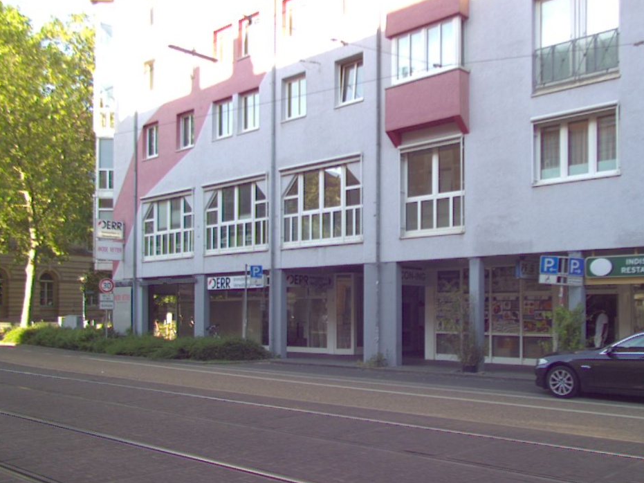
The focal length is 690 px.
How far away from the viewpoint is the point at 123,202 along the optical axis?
31.1m

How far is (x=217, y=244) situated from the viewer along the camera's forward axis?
2634cm

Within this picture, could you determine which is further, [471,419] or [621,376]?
[621,376]

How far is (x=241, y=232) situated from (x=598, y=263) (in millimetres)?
13630

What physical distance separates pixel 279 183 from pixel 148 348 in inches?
300

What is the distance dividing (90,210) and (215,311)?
841 centimetres

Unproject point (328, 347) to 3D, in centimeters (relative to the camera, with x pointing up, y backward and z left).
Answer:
(-390, -2596, -26)

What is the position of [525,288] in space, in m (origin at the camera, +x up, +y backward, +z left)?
(-1.39, -20.77, -6.16)

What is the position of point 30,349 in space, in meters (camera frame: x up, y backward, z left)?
(-5.23, -34.29, 14.57)

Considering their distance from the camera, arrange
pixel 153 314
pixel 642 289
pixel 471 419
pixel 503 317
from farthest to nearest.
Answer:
pixel 153 314, pixel 503 317, pixel 642 289, pixel 471 419

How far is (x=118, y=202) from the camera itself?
31.3 meters

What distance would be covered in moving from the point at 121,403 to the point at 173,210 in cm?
1821

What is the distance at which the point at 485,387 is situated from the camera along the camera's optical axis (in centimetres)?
1647

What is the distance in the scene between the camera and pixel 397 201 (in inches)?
810

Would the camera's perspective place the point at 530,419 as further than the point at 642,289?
No

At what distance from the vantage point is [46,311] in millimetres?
56266

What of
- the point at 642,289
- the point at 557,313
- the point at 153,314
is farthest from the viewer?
the point at 153,314

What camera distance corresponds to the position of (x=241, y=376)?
779 inches

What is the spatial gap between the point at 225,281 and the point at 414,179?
8.16m

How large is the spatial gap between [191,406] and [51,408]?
6.84ft

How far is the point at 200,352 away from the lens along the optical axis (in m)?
22.8

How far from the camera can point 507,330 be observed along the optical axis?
21.0m

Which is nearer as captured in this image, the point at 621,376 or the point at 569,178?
the point at 621,376
